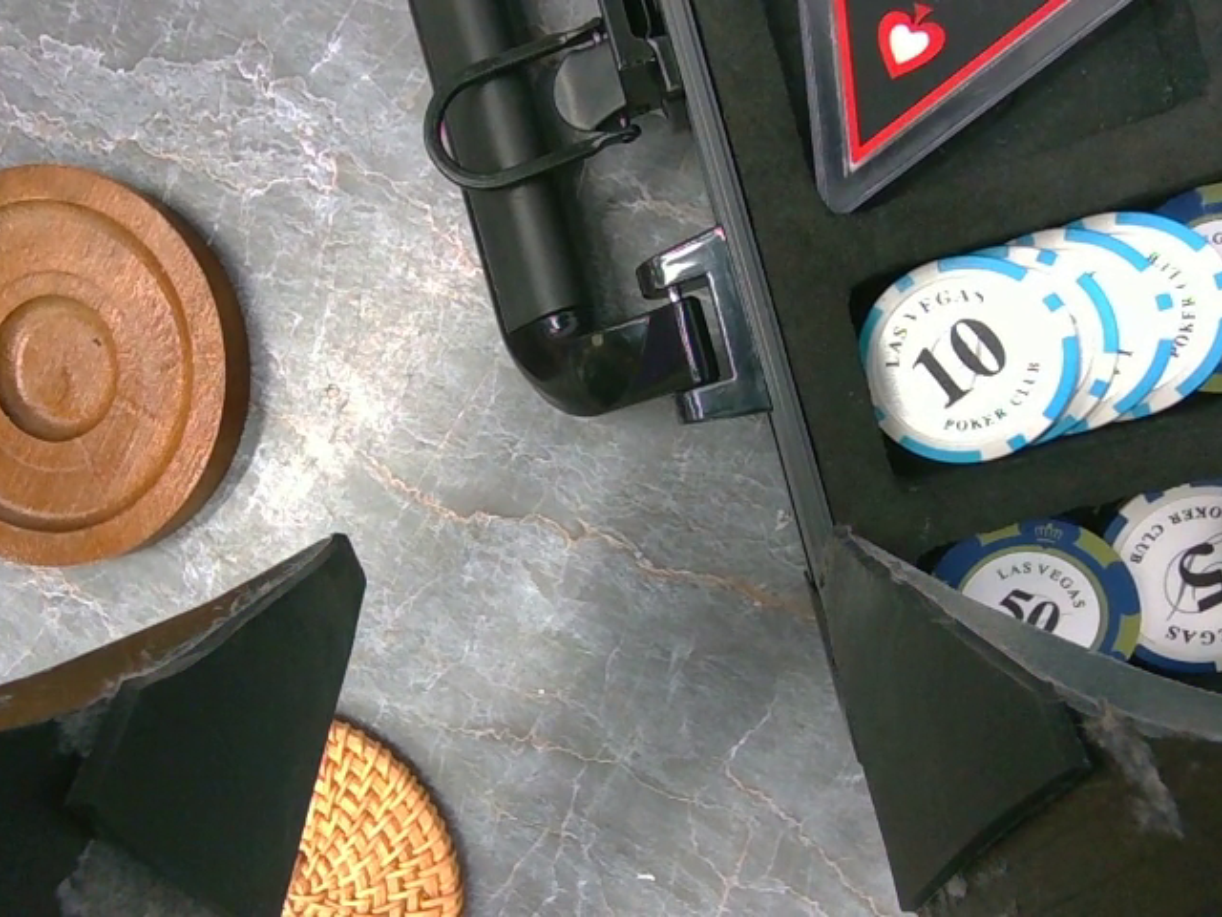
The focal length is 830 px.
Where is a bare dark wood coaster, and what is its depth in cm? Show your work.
Location: (58, 354)
Endpoints: (61, 167), (61, 564)
Span in the image = 564 - 167 = 397 px
Physical span ~ 10.8 cm
Depth = focal length * physical span / span in the image = 830 * 10.8 / 397 = 22.6 cm
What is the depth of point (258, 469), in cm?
22.9
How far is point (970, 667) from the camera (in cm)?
9.1
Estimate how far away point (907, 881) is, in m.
0.11
